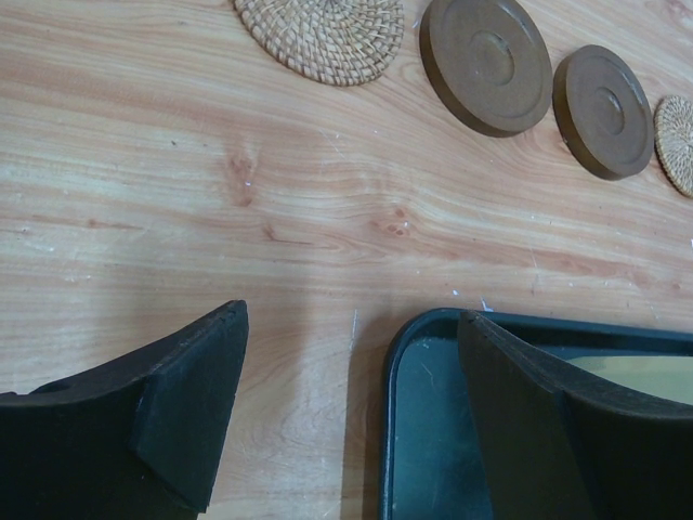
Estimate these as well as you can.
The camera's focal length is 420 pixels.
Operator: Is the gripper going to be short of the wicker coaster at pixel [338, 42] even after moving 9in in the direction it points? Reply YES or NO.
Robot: NO
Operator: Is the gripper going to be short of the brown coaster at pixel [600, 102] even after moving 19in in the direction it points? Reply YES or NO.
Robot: NO
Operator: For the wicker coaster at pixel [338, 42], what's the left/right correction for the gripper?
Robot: 1.1cm to the left, approximately.
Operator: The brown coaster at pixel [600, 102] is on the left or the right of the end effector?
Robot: For the brown coaster at pixel [600, 102], it's right.
